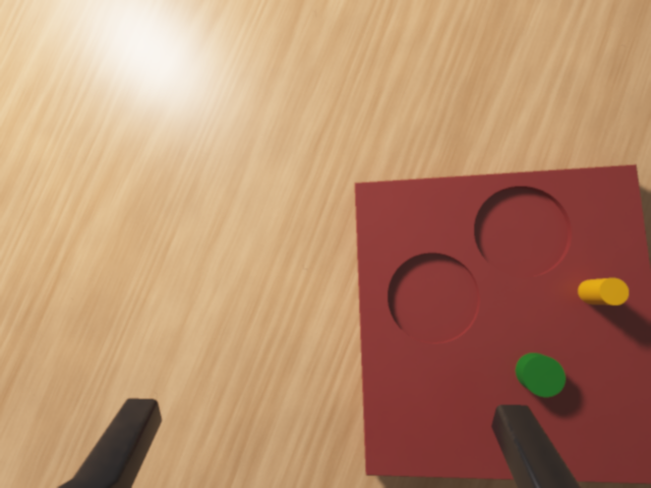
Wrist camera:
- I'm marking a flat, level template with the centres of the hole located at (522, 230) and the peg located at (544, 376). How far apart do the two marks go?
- 2 inches
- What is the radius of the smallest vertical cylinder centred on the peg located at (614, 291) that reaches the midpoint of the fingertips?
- 4 inches
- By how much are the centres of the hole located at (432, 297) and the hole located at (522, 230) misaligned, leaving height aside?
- 2 inches
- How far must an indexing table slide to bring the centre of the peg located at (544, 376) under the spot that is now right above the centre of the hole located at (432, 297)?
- 2 inches
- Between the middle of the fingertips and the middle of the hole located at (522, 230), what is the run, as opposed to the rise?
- 4 inches
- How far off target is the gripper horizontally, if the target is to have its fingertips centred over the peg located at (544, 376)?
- 3 inches
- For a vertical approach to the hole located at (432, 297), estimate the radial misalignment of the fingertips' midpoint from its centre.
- 2 inches
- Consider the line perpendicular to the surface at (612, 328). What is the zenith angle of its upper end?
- 0°
